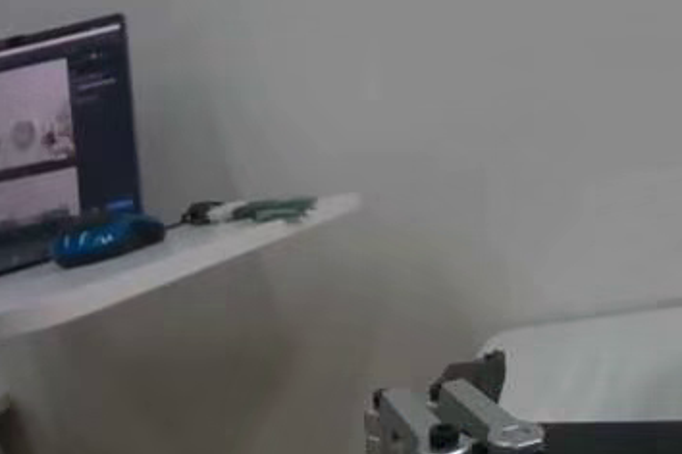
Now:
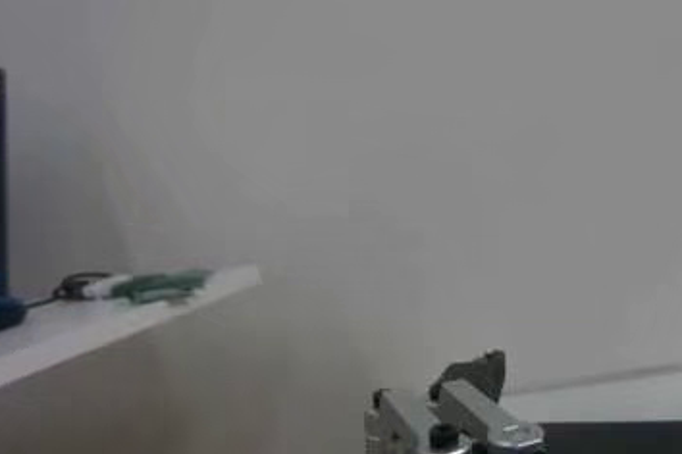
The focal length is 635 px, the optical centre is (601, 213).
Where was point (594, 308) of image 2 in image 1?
[676, 232]
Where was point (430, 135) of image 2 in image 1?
[514, 63]
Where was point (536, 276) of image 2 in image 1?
[619, 200]
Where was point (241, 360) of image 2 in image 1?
[345, 282]
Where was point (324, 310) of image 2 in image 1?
[418, 235]
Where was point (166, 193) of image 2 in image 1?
[271, 126]
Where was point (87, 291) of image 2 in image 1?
[211, 215]
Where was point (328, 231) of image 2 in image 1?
[420, 160]
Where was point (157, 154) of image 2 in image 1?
[261, 90]
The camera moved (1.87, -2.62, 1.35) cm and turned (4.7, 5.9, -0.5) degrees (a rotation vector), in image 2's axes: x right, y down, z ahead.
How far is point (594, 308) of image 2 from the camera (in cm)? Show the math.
In image 1: (676, 232)
Lens distortion: small
With the camera's turn undone = (676, 232) rotated by (-4.7, -5.9, 0.5) degrees = (610, 284)
Parallax in y = 284 - 308 = -24 px
Pixels from centre = 284 - 213 = 71 px
Depth = (focal length * move down - pixels from centre * move ahead) / parallax = (635 * (-2.62) - 71 * 1.35) / (-24) = (-1663.7 - 95.85) / (-24) = -1759.55 / (-24) = 73.3 cm
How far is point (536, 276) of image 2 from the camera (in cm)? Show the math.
In image 1: (619, 200)
Lens distortion: small
With the camera's turn undone = (619, 200) rotated by (-4.7, -5.9, 0.5) degrees = (553, 252)
Parallax in y = 252 - 276 = -24 px
Pixels from centre = 252 - 213 = 39 px
Depth = (focal length * move down - pixels from centre * move ahead) / parallax = (635 * (-2.62) - 39 * 1.35) / (-24) = (-1663.7 - 52.65) / (-24) = -1716.35 / (-24) = 71.5 cm
